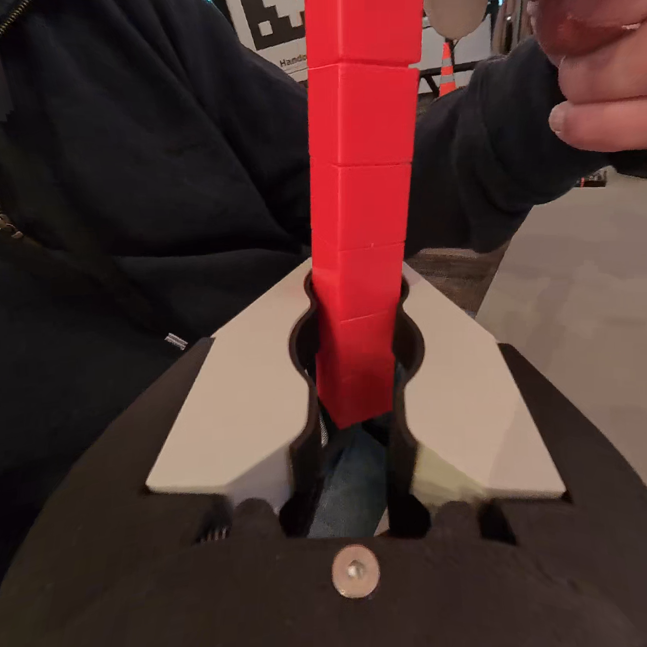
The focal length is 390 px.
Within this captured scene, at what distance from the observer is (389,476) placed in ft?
1.251

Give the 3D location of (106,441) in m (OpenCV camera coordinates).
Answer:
(-0.038, 0.020, 0.075)

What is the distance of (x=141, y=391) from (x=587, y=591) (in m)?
0.291

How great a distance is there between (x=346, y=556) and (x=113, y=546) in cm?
3.3

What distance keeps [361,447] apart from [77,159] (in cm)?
34.5

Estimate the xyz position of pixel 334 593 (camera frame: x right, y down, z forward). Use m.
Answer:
(0.002, 0.033, 0.050)

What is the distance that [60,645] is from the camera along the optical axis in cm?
4.8

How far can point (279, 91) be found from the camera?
339mm

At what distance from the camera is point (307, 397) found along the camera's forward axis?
3.16 inches

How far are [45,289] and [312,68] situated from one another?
0.812 ft

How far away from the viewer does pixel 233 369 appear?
88 mm

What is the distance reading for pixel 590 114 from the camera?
0.393 ft

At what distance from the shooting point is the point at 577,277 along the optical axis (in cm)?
45.3

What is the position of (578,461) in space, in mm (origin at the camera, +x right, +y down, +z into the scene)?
(44, 23, 65)

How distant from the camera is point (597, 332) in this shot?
0.381 m

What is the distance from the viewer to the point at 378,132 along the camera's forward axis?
0.285ft
